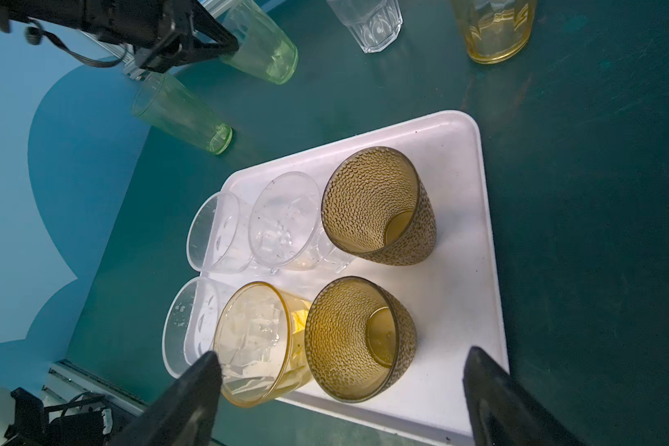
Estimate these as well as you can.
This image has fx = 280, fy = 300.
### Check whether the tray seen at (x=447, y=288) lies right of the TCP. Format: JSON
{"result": true}

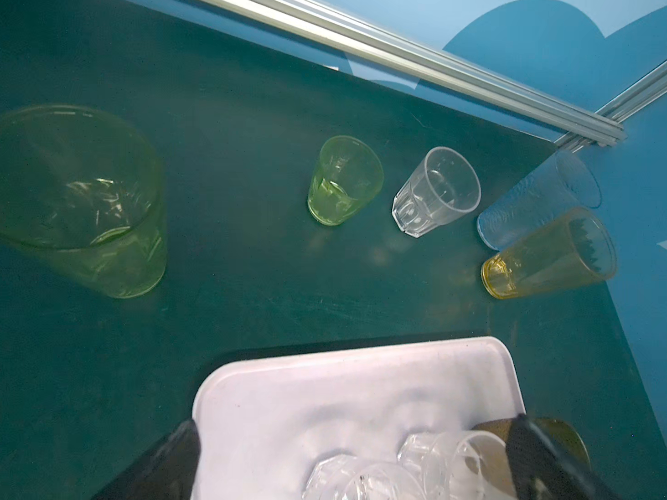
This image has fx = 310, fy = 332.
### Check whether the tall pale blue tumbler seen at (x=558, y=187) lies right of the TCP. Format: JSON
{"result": true}

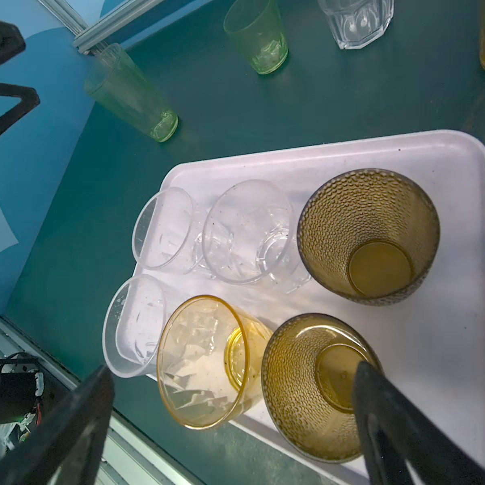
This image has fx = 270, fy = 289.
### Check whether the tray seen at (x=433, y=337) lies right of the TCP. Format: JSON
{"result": true}

